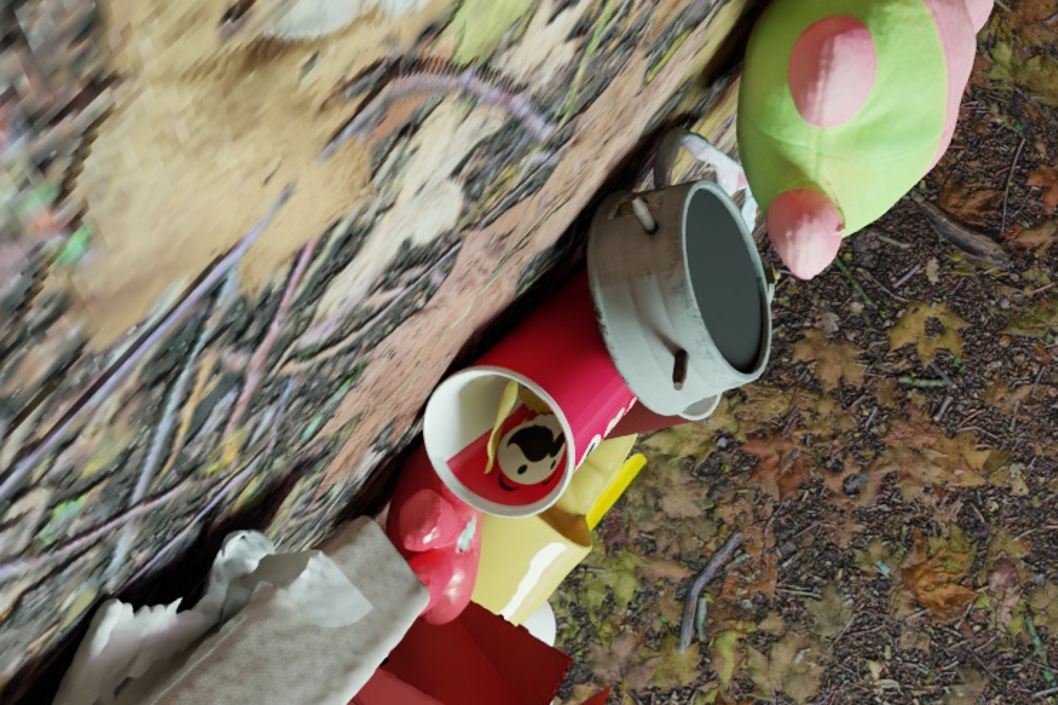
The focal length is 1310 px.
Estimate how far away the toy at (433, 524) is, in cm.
62.2
